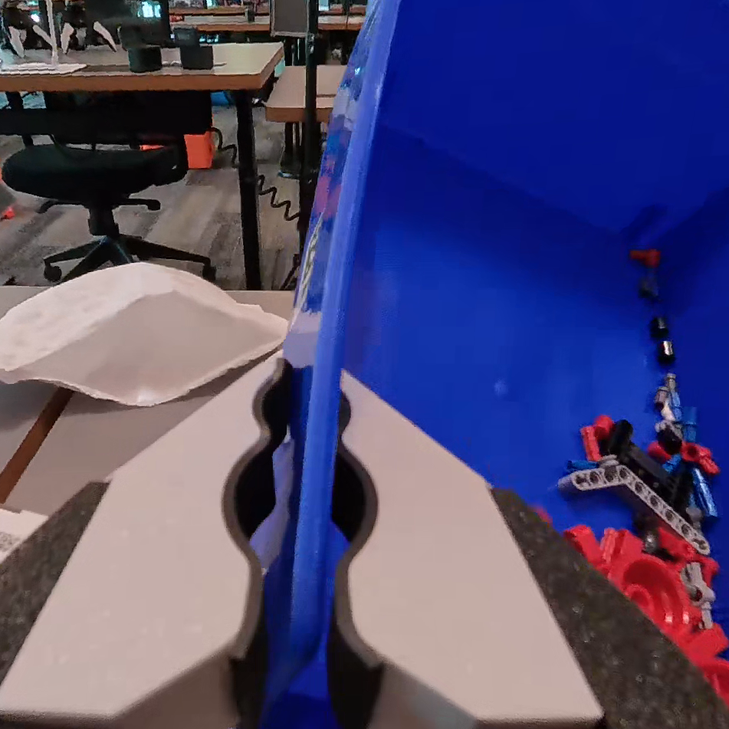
### How far away from the viewer does the blue bin seen at (x=558, y=142) sit in metres? Answer in a sentence.
The blue bin seen at (x=558, y=142) sits 0.319 m from the camera.

### How far from the camera would you say the crumpled white bag seen at (x=112, y=333) is in metres? Answer in a sentence.
The range from the camera to the crumpled white bag seen at (x=112, y=333) is 0.395 m.

### I'm trying to figure out how much farther back the spot at pixel (x=282, y=188) is than the spot at pixel (x=331, y=142). Any idea in metres? Answer in a sentence.
Compared with the spot at pixel (x=331, y=142), the spot at pixel (x=282, y=188) is farther from the lens by 3.383 m.

